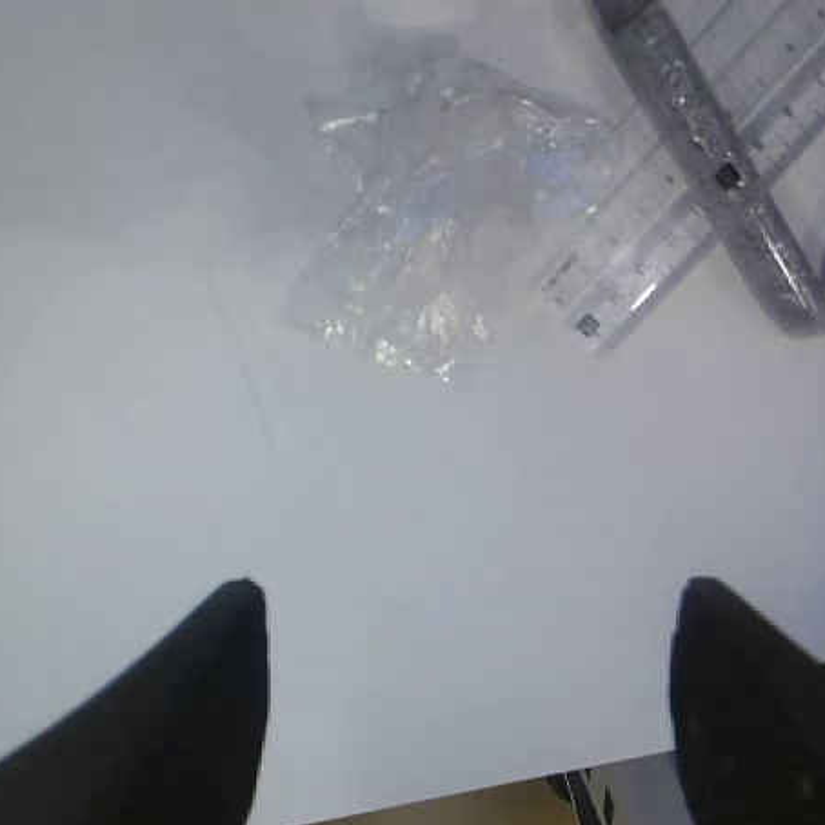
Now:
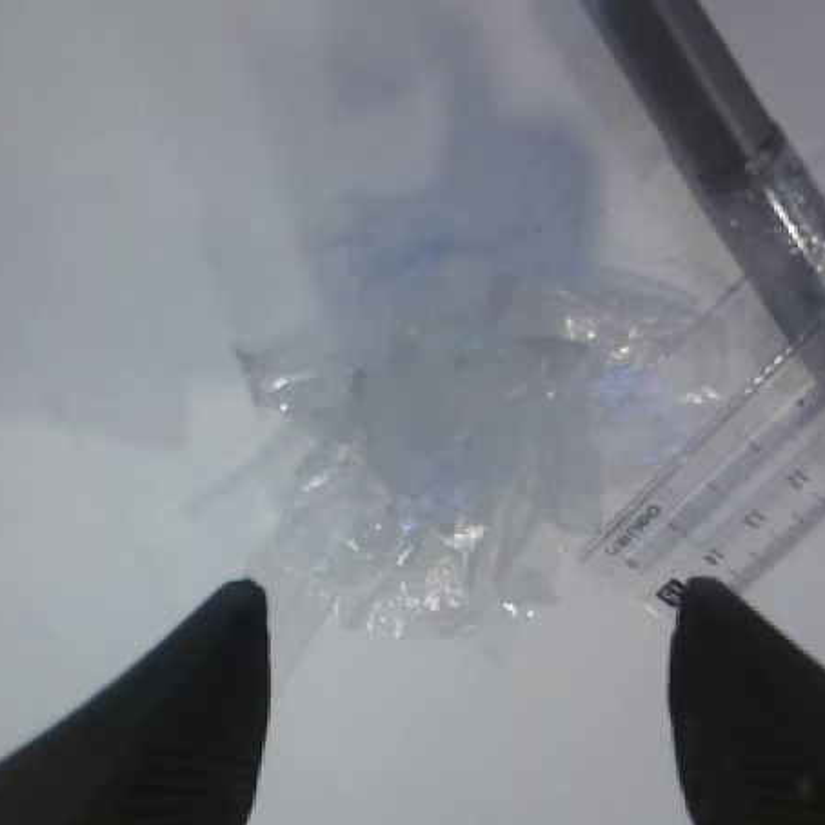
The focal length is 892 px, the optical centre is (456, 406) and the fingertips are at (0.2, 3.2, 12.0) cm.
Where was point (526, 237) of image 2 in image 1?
[494, 61]
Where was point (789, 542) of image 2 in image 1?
[667, 288]
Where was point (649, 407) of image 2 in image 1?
[572, 180]
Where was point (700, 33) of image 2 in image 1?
out of view
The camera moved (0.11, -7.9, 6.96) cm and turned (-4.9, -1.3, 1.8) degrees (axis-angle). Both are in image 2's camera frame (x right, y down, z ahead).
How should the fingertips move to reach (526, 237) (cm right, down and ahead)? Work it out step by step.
Match in image 1: (494, 61)
Lens distortion: small
Corrected for the turn = (494, 61) rotated by (4.9, 1.3, -1.8) degrees = (504, -32)
Parallax in y = -32 - 237 = -269 px
Pixels from centre = -32 - 406 = -438 px
Depth = (focal length * move down - pixels from centre * move ahead) / parallax = (892 * (-7.9) - (-438) * 6.96) / (-269) = (-7046.8 - (-3048.48)) / (-269) = -3998.32 / (-269) = 14.9 cm
Right of the camera = (x - centre x) * depth / focal length = (526 - 456) * 14.9 / 892 = 1.2 cm
Down from the camera = (y - centre y) * depth / focal length = (237 - 406) * 14.9 / 892 = -2.8 cm
Offset = (right, down, depth) - fingertips = (1.2, -2.8, 14.9) - (0.2, 3.2, 12.0) = (1.0, -6.0, 2.9) cm
Would closing now pinch that exact spot? no
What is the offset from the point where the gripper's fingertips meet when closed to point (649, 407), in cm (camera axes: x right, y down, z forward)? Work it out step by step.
Match in image 1: (572, 180)
Lens distortion: small
Corrected for the turn = (572, 180) rotated by (4.9, 1.3, -1.8) degrees = (587, 92)
Parallax in y = 92 - 407 = -315 px
Pixels from centre = 92 - 406 = -314 px
Depth = (focal length * move down - pixels from centre * move ahead) / parallax = (892 * (-7.9) - (-314) * 6.96) / (-315) = (-7046.8 - (-2185.44)) / (-315) = -4861.36 / (-315) = 15.4 cm
Right of the camera = (x - centre x) * depth / focal length = (649 - 456) * 15.4 / 892 = 3.3 cm
Down from the camera = (y - centre y) * depth / focal length = (407 - 406) * 15.4 / 892 = 0.0 cm
Offset = (right, down, depth) - fingertips = (3.3, 0.0, 15.4) - (0.2, 3.2, 12.0) = (3.1, -3.2, 3.4) cm
Would closing now pinch that exact spot? no
